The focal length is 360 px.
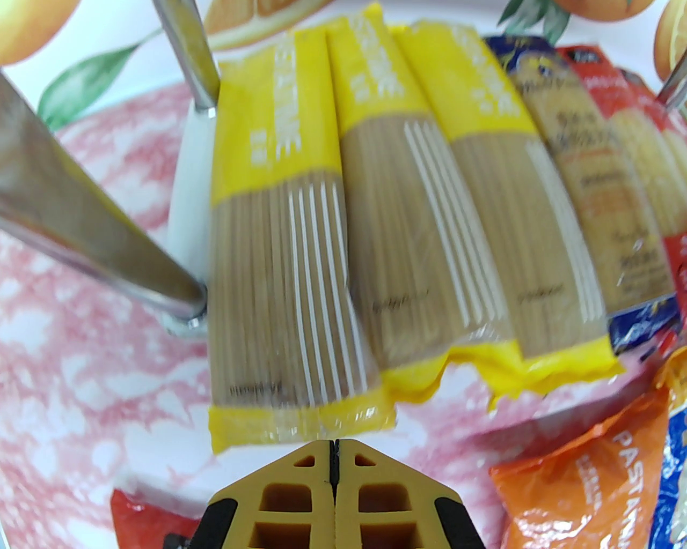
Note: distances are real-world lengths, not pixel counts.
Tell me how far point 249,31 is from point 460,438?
1.473ft

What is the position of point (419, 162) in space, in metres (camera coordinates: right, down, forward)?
(0.043, -0.057, 0.171)

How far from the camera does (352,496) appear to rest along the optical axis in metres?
0.063

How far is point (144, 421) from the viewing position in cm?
23.3

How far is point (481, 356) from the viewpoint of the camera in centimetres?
14.2

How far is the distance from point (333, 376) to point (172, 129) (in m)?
0.311

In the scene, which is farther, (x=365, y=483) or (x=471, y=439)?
(x=471, y=439)

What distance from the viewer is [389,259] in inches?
6.27

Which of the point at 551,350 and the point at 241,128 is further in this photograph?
the point at 241,128

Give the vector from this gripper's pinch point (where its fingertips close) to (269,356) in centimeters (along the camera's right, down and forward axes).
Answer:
(-2.2, -1.2, 6.0)

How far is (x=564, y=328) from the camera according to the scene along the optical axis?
0.148 m

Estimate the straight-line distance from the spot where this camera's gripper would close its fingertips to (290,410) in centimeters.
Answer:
5.6

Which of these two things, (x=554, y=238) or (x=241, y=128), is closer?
(x=554, y=238)

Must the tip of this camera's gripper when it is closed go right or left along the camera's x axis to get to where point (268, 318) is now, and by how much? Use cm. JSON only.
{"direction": "left", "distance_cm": 2.4}

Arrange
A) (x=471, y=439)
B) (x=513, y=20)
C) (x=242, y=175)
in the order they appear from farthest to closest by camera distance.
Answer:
(x=513, y=20) > (x=471, y=439) > (x=242, y=175)

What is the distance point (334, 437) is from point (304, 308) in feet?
0.186

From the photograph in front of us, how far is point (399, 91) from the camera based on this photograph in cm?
18.8

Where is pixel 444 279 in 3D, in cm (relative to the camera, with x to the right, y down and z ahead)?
(4.7, 0.1, 15.0)

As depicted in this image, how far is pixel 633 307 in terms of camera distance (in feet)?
0.486

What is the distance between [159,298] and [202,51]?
0.165 m

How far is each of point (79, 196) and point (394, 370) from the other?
0.139 meters

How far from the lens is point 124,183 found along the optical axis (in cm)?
30.6

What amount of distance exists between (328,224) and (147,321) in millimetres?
183

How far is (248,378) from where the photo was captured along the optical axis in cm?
15.1

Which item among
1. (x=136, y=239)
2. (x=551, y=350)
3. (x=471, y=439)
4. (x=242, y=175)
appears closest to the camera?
(x=136, y=239)

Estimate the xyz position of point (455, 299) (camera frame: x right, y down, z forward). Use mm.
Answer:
(51, 10, 147)

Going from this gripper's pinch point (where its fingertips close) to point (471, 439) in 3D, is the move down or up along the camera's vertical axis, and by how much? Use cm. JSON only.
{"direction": "down", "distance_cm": 6.8}
